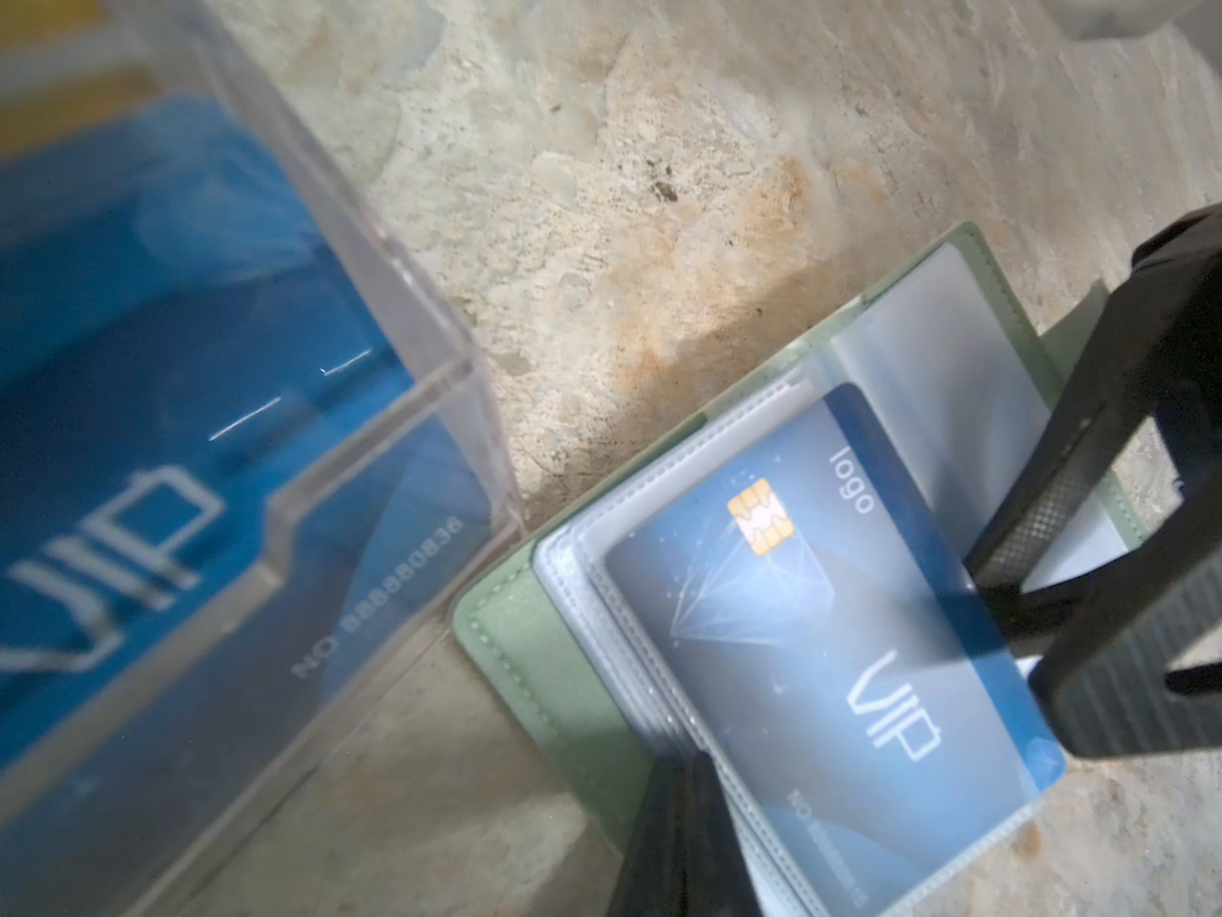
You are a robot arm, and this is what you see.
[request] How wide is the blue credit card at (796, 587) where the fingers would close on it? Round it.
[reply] approx. 5 cm
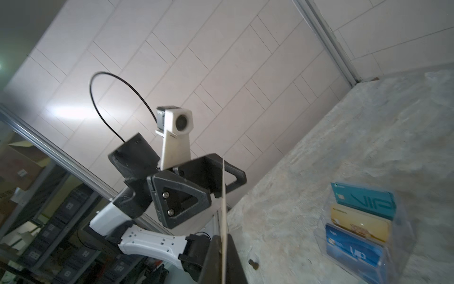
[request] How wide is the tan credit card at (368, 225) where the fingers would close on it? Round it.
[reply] approx. 4 cm
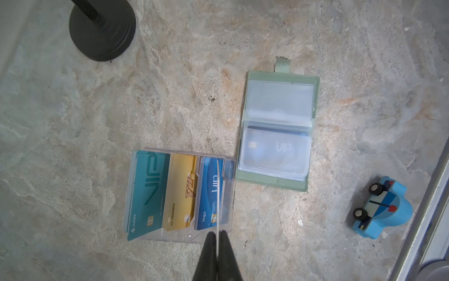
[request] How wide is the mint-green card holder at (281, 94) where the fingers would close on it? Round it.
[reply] approx. 10 cm
